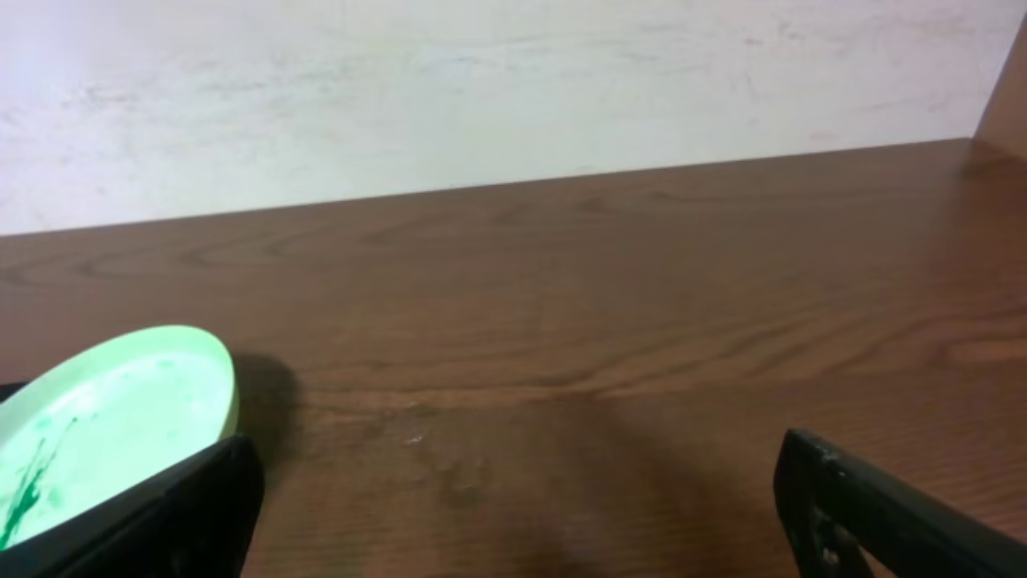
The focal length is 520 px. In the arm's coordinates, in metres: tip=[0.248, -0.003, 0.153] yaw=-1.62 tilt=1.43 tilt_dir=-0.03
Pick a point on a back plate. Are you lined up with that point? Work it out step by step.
Back plate: at (103, 419)
Where the gripper would land if it went straight down: below the picture
Gap right in the picture ≈ -0.264 m
Gap up in the picture ≈ 0.158 m
Picture right, in the arm's axes = (cos(yaw), sin(yaw)) = (cos(-1.62), sin(-1.62)) = (-0.049, -0.999)
Picture up, in the arm's axes = (-sin(yaw), cos(yaw)) = (0.999, -0.049)
Move = gap right × picture right + gap up × picture up = -0.264 × (-0.049, -0.999) + 0.158 × (0.999, -0.049) = (0.171, 0.256) m
Target = tip + move = (0.248, -0.003) + (0.171, 0.256) = (0.419, 0.253) m
Distance to move = √(0.171² + 0.256²) = 0.308 m
Lined up (within 0.02 m)? 0.308 ≥ 0.02, so no
